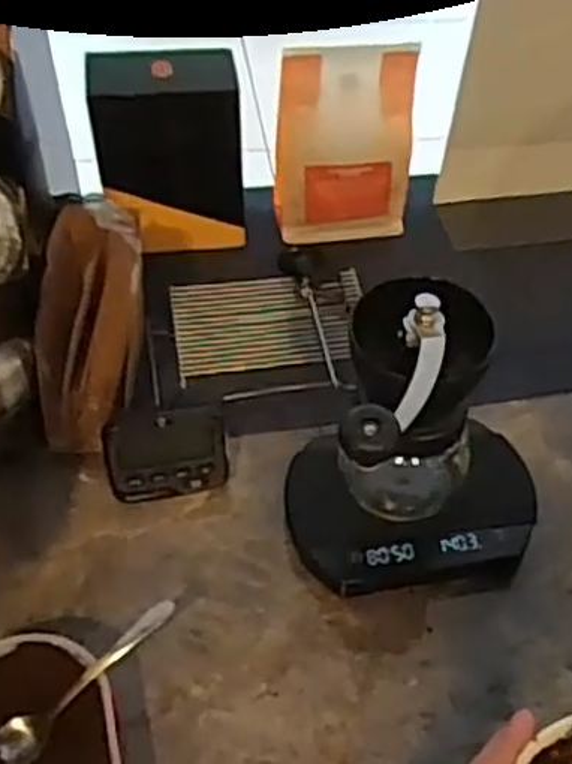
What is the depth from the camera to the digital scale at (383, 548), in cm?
68.6
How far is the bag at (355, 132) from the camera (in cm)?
83.2
